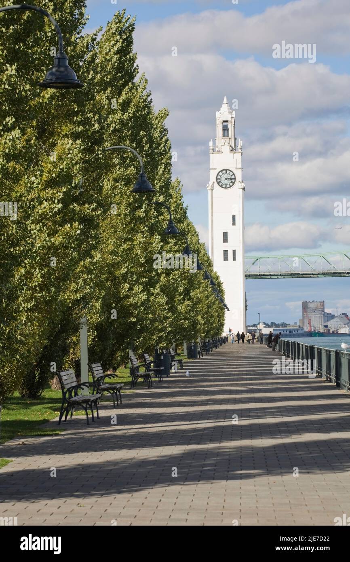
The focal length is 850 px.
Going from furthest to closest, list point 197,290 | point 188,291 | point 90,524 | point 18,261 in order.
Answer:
point 197,290
point 188,291
point 18,261
point 90,524

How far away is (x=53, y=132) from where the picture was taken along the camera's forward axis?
19297mm

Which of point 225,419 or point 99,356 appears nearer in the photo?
point 225,419

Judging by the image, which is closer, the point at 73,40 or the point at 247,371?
the point at 73,40

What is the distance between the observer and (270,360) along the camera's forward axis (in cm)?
5212

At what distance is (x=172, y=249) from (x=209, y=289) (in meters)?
36.9

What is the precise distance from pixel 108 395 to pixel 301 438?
10.7 m

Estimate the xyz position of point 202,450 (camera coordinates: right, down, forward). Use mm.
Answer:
(415, 2574, 12859)

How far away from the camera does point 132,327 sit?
26.2 metres

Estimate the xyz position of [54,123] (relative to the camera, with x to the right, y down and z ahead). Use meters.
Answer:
(-2.75, -3.60, 19.25)

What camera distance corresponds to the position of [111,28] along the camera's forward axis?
90.1ft

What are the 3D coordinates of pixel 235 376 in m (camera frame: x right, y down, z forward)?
(2.46, 3.88, 34.44)

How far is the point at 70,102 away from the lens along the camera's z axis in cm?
1936

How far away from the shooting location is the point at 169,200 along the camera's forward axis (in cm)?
3844

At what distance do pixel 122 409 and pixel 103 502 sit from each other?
10804mm

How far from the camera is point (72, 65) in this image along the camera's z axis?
66.0ft

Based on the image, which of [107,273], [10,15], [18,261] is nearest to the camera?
[18,261]

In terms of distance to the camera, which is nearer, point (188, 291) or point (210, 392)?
point (210, 392)

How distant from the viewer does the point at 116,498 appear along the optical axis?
9.12 meters

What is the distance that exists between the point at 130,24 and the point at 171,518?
895 inches

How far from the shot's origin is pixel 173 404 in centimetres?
2100

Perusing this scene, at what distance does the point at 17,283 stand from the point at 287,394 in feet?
43.0
